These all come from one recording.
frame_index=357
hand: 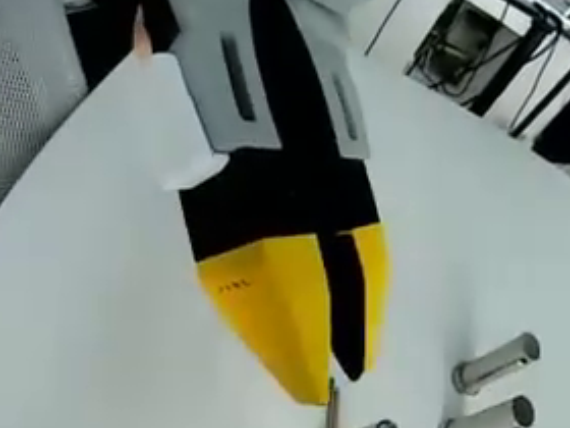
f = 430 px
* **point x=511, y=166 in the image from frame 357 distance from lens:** 0.480 m.
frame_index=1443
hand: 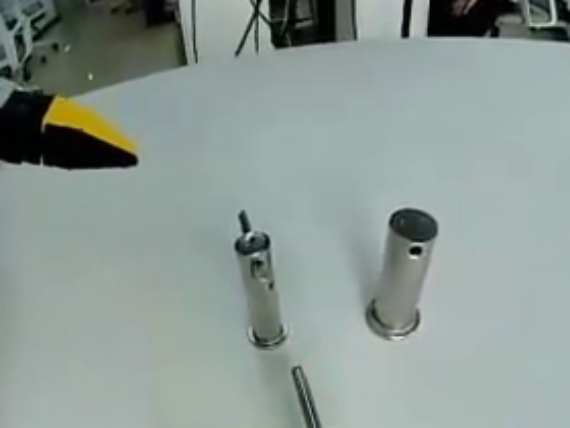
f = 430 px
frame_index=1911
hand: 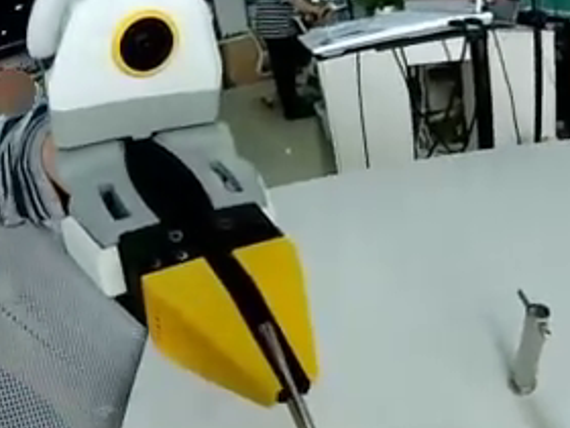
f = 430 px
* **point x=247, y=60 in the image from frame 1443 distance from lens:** 0.466 m.
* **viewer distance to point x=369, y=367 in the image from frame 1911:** 0.267 m.
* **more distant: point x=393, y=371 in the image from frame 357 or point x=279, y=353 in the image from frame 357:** Point x=393, y=371 in the image from frame 357.
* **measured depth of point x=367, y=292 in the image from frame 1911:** 0.338 m.
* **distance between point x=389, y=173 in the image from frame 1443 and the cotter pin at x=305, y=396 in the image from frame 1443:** 0.170 m.
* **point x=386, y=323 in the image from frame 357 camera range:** 0.274 m.
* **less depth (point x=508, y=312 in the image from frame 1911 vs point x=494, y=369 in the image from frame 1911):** Point x=494, y=369 in the image from frame 1911.
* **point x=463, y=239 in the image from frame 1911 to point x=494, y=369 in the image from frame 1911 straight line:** 0.155 m.
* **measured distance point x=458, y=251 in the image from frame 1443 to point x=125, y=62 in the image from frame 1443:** 2.844 m.
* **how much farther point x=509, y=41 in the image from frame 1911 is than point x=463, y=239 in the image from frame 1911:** 1.275 m.
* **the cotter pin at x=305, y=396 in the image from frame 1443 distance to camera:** 0.173 m.
